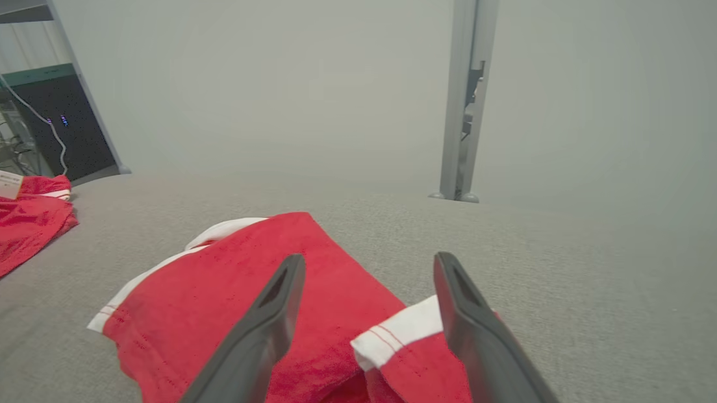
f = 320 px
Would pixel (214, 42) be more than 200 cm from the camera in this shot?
no
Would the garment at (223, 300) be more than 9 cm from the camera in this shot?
yes
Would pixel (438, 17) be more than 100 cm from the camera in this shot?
no
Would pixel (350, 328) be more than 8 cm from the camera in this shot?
yes
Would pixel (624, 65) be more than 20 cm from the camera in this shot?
yes
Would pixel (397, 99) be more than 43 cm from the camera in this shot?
yes
